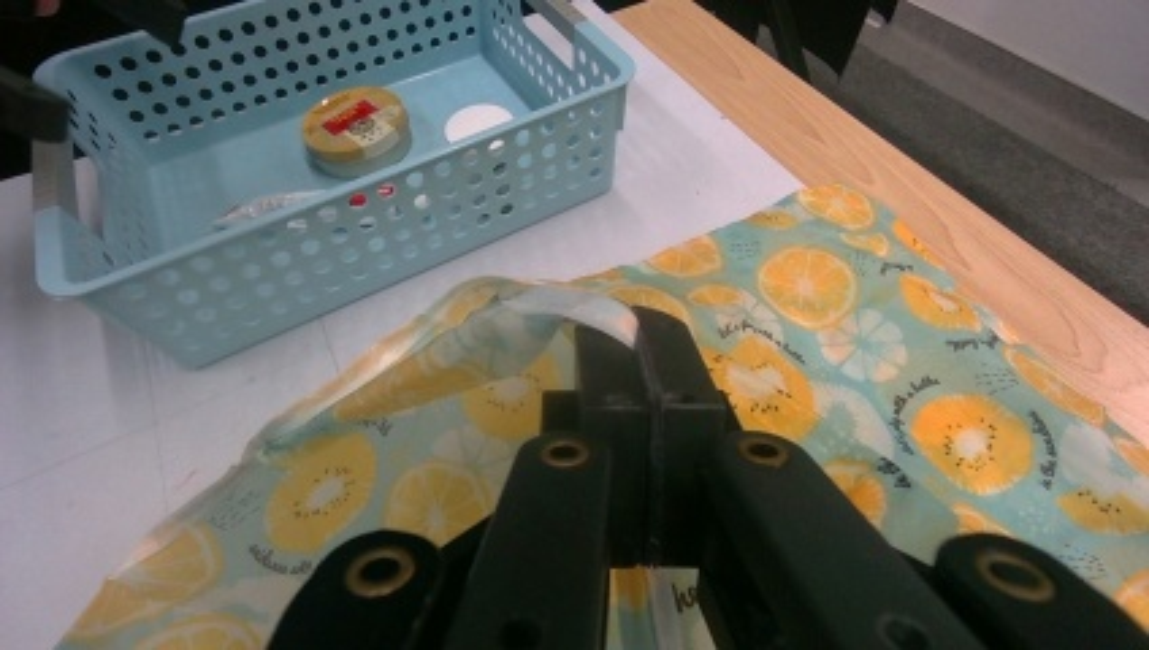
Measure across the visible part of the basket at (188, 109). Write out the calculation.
Real span ~ 29.3 cm
Edge pixels: (37, 236), (632, 69)
Span in the image = sqrt((632 - 37)**2 + (236 - 69)**2) = 618 px
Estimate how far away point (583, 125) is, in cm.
31.9
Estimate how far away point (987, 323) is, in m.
0.309
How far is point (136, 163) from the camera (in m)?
0.397
